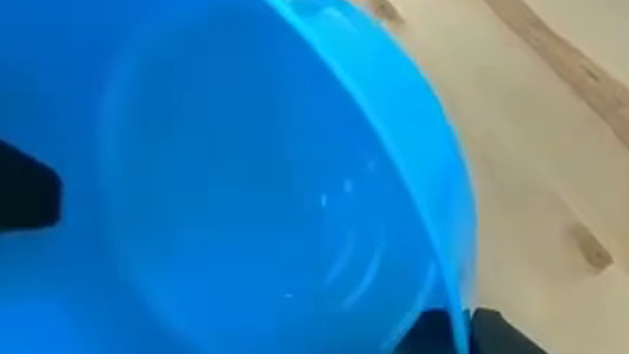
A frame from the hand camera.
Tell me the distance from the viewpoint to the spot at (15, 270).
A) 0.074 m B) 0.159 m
B)

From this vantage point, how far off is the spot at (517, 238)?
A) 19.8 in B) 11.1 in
B)

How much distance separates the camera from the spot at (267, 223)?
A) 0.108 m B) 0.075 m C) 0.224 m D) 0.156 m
D)

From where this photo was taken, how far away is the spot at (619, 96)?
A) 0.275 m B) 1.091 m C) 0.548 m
A)

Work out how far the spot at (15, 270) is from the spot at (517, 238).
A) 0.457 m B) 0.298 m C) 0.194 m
C)

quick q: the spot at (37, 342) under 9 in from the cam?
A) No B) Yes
B)

